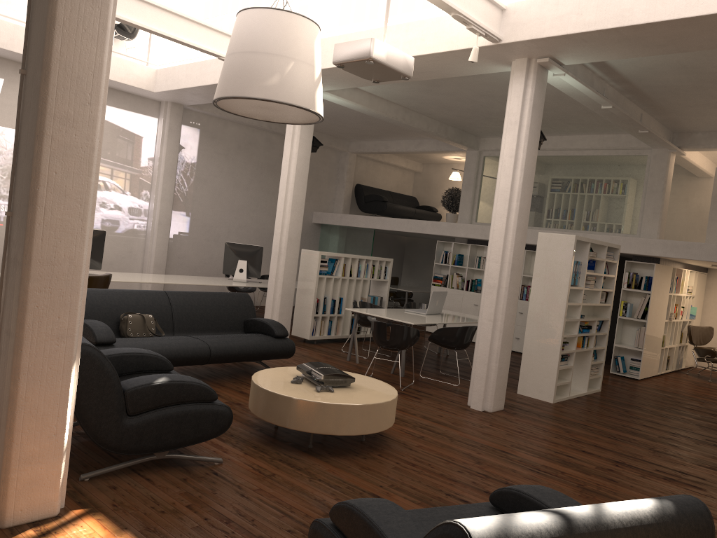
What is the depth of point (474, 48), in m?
7.823
